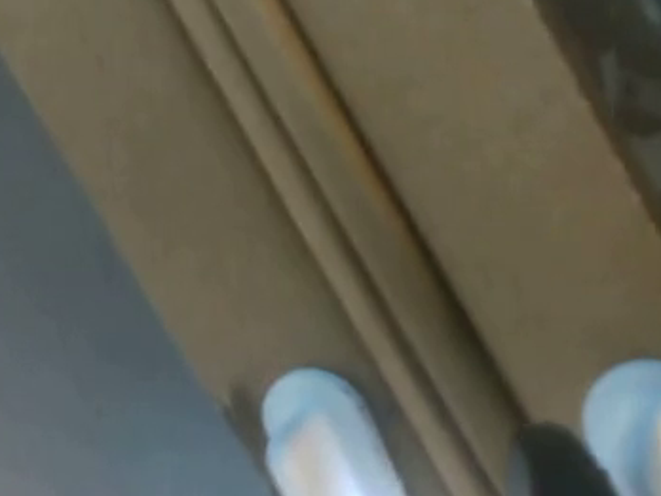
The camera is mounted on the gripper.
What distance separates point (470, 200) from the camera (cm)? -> Approximately 13.6 cm.
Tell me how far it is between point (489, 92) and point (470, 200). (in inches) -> My estimate is 0.5 in.
